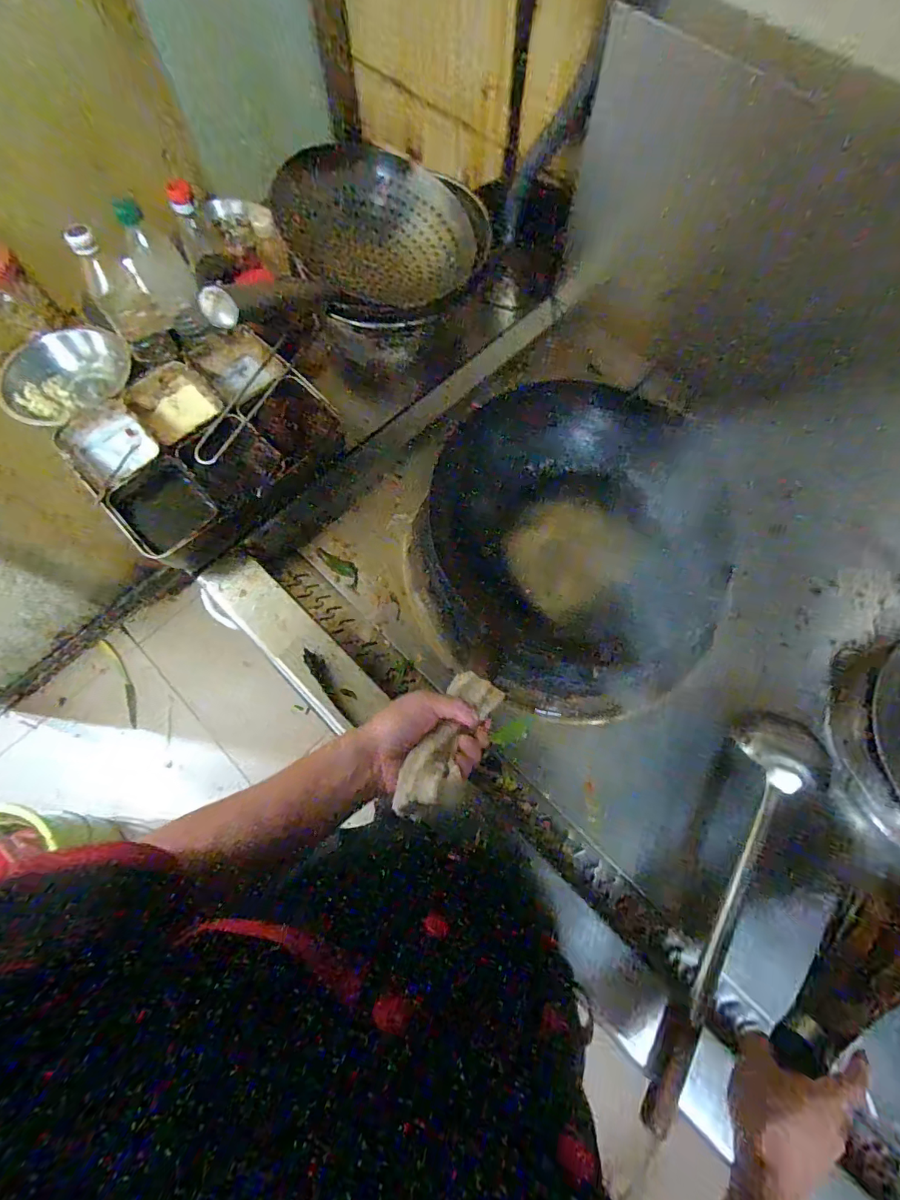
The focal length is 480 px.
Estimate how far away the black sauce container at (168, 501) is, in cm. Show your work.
Endpoints: (125, 533), (195, 478)
True size: about 12.2 cm
Size in pixels = sqrt((195 - 125)^2 + (533 - 478)^2) = 89 px
Depth = focal length * true size / size in pixels = 480 * 12.2 / 89 = 65.8 cm
